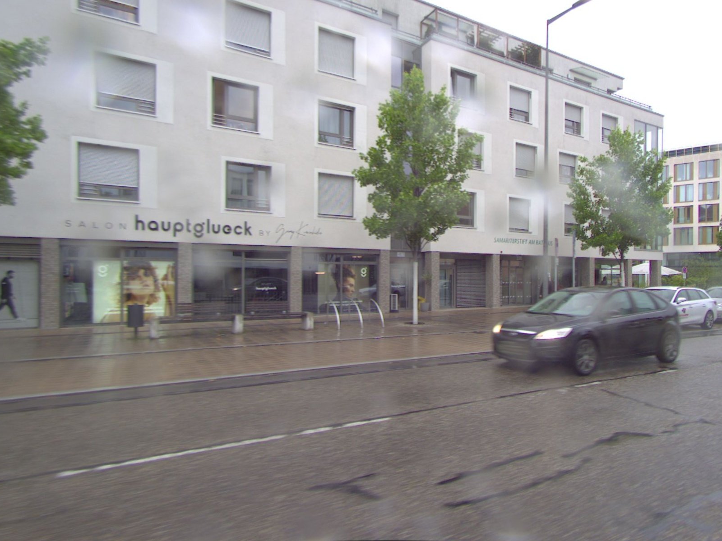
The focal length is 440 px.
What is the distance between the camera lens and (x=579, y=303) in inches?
298

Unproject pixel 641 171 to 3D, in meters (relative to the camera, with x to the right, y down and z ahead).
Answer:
(13.79, -4.67, 21.07)

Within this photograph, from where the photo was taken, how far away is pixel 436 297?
22056 mm

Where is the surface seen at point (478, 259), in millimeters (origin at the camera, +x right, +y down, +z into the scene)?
(6641, -632, 24680)

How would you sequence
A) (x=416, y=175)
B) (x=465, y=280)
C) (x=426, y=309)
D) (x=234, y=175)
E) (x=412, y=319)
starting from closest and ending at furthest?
(x=416, y=175)
(x=412, y=319)
(x=234, y=175)
(x=426, y=309)
(x=465, y=280)

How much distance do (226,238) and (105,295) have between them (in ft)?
14.5

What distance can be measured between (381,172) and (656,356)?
9326mm

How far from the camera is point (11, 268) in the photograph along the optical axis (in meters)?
14.7

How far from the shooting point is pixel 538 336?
7824mm

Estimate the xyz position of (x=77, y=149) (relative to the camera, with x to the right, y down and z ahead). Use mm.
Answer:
(-9424, -3865, 15479)

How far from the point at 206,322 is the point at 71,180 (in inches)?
243

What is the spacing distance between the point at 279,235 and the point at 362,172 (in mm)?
4768

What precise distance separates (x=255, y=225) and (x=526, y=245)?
1538cm

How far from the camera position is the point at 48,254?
1498 cm

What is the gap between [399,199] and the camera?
1550 centimetres

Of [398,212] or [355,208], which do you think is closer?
[398,212]

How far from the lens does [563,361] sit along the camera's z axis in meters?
7.66

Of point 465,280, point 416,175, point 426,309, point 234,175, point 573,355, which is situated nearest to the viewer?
point 573,355

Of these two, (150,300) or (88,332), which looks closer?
(88,332)

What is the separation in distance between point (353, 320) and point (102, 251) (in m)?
8.88

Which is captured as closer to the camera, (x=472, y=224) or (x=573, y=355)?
(x=573, y=355)

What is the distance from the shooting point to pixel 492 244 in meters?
23.8

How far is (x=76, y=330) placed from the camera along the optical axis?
15486 mm
